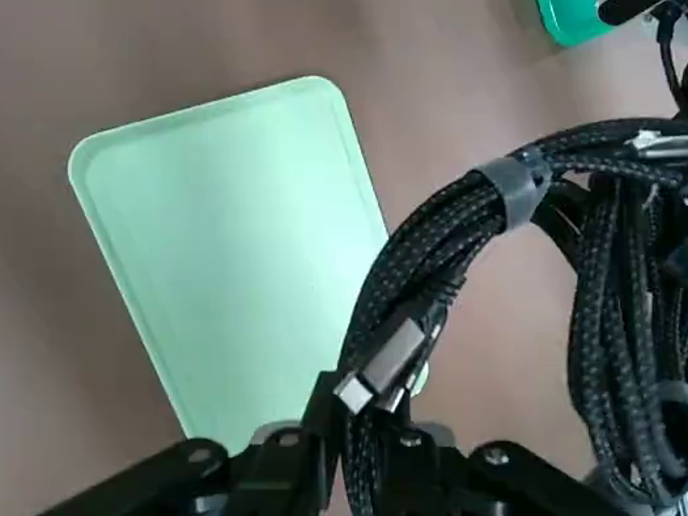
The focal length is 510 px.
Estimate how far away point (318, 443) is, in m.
0.115
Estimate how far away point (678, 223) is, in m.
0.174
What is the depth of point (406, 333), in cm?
13.7
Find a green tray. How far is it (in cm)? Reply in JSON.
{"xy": [230, 210], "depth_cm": 50.6}
